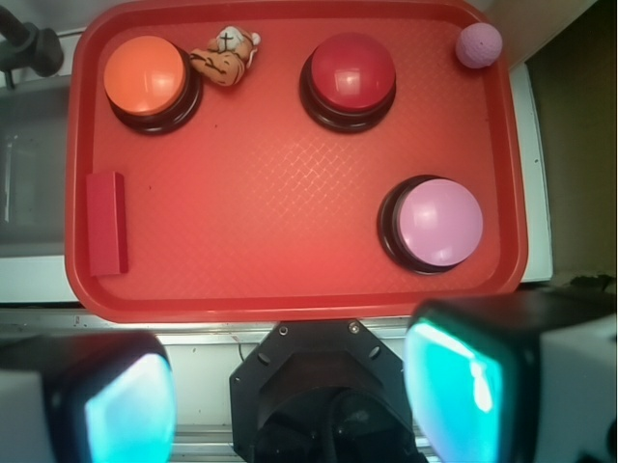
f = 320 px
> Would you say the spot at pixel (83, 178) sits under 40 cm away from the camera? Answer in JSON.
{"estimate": true}
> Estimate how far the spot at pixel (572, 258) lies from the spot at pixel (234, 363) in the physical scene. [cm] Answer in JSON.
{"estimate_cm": 32.4}
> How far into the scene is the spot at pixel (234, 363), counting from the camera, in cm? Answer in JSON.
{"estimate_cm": 28.4}
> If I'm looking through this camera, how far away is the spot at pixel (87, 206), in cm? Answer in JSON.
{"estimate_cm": 27.6}
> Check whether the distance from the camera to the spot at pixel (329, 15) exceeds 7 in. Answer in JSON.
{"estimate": true}
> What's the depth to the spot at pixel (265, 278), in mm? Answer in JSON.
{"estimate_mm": 284}
